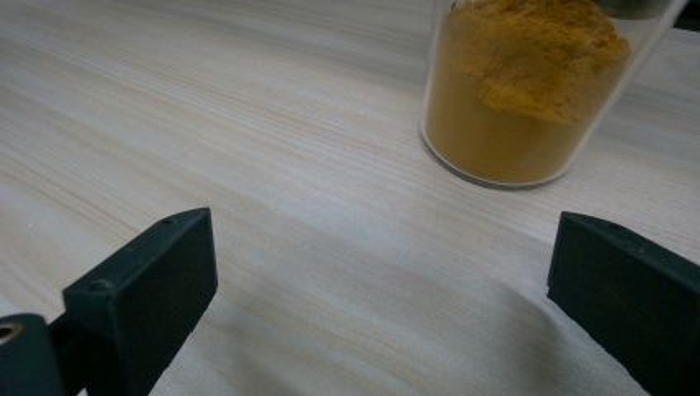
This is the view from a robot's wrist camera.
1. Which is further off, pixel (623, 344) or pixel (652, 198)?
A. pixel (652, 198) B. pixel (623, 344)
A. pixel (652, 198)
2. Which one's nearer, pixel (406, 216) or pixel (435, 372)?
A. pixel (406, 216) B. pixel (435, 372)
B. pixel (435, 372)
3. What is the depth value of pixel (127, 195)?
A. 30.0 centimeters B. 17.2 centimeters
B. 17.2 centimeters
